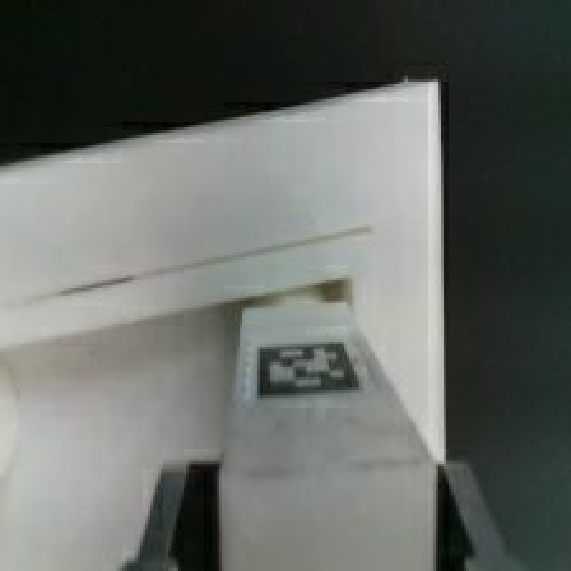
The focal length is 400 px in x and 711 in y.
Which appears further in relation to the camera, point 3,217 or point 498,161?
point 498,161

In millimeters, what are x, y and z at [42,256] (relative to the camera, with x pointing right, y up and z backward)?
(-67, 4, -110)

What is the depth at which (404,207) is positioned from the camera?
0.369ft

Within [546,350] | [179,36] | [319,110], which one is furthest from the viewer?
[546,350]

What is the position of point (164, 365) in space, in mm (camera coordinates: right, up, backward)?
(-45, -17, -144)

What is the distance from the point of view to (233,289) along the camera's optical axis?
0.11 meters

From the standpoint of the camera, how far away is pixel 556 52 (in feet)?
0.45

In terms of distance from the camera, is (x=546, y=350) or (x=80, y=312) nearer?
(x=80, y=312)

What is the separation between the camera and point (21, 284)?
0.11m

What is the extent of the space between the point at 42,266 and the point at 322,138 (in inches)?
3.11

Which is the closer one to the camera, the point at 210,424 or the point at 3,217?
the point at 3,217

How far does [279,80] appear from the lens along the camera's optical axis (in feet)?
0.44

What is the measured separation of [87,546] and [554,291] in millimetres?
183

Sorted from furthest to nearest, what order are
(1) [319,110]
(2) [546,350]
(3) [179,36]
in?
(2) [546,350]
(3) [179,36]
(1) [319,110]

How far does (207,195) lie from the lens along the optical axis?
0.11 m

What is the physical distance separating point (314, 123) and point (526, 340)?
0.10 metres

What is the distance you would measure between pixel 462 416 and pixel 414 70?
0.249 feet

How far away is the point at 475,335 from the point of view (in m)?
0.15

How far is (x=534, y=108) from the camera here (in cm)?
14.0

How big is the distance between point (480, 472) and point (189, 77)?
137 millimetres

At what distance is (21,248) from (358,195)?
0.302 ft

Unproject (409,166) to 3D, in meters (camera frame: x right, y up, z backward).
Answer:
(0.033, 0.018, -0.111)

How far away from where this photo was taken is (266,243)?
0.369 feet
